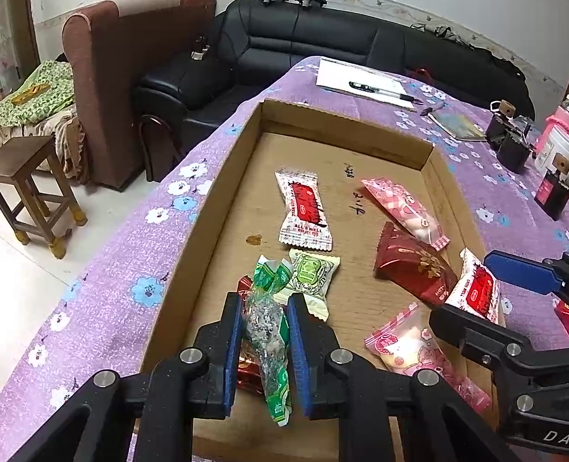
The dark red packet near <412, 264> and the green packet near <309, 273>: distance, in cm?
7.4 centimeters

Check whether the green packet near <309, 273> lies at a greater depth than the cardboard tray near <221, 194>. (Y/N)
N

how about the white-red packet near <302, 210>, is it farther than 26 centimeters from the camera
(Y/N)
N

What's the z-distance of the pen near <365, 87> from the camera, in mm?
469 millimeters

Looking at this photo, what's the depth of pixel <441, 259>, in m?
0.193 meters

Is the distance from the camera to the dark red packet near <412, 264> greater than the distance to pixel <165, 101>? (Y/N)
N

